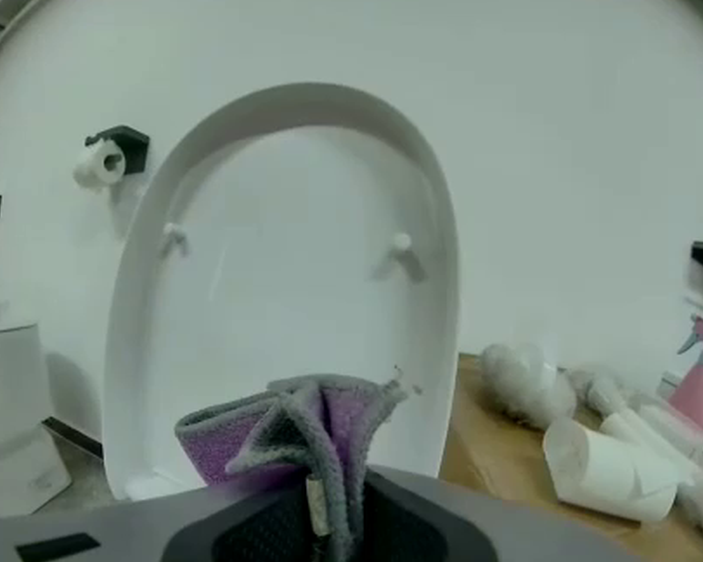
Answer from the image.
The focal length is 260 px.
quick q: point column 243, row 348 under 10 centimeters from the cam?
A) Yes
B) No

B)

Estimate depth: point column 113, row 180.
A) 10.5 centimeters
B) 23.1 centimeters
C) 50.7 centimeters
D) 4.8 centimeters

C)

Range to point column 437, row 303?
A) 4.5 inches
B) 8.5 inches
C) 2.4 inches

B)

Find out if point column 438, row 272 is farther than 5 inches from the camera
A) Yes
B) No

A)

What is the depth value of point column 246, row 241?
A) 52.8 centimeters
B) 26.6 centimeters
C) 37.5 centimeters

B)

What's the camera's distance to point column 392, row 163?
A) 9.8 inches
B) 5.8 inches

A)

